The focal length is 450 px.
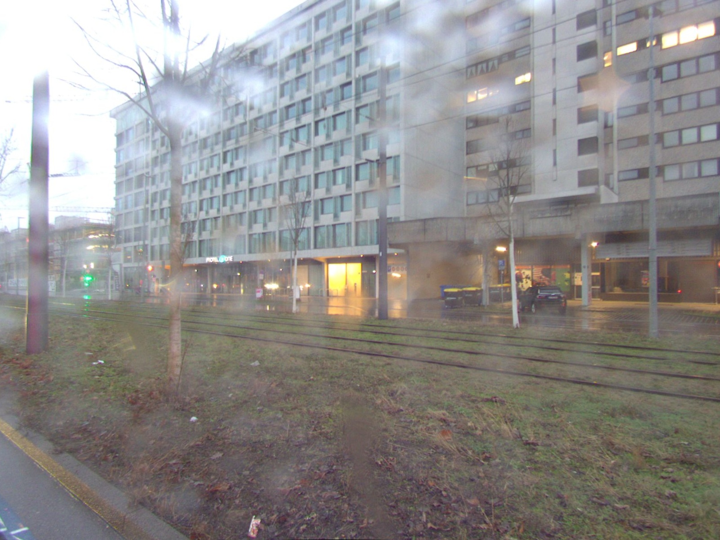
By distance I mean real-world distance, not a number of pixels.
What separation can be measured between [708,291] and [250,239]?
147ft

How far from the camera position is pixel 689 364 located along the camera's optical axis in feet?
25.7

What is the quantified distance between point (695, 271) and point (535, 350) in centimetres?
3127

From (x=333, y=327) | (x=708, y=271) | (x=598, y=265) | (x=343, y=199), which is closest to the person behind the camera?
(x=333, y=327)

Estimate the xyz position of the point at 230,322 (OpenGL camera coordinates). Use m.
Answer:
(-4.59, -1.79, -15.62)

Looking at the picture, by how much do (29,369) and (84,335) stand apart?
536 centimetres

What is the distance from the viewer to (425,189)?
145 feet

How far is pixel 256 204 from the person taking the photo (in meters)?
54.6

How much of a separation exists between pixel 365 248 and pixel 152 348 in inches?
1371

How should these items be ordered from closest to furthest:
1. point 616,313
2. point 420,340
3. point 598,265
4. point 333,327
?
1. point 420,340
2. point 333,327
3. point 616,313
4. point 598,265

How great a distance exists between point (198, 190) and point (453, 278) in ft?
124

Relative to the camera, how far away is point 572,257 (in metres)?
37.7

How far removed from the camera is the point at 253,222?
5519 centimetres

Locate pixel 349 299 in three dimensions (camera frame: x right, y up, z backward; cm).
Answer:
(-118, -299, -4760)

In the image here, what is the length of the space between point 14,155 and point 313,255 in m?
36.4

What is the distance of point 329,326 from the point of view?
14169 millimetres

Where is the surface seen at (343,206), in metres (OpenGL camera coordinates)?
(-1.81, 6.39, -46.50)

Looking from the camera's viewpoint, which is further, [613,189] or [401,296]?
[401,296]

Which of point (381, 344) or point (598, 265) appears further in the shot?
point (598, 265)

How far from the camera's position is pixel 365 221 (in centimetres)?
4383

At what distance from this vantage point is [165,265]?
68.2 m

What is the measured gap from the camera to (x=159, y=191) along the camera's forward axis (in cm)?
7017

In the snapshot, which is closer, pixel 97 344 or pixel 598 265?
pixel 97 344
